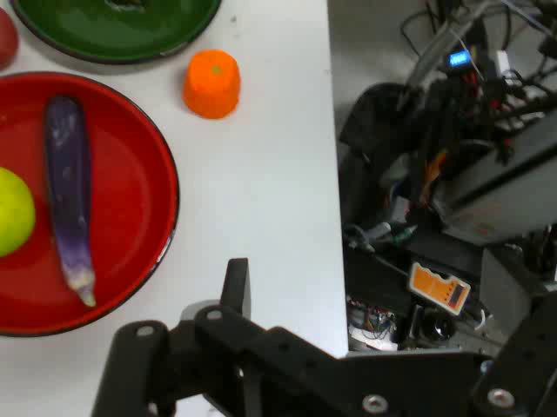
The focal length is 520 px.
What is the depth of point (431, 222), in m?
0.92
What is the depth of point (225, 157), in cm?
54.6
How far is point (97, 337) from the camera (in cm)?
48.6
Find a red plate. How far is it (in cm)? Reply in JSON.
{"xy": [131, 164], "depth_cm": 51.9}
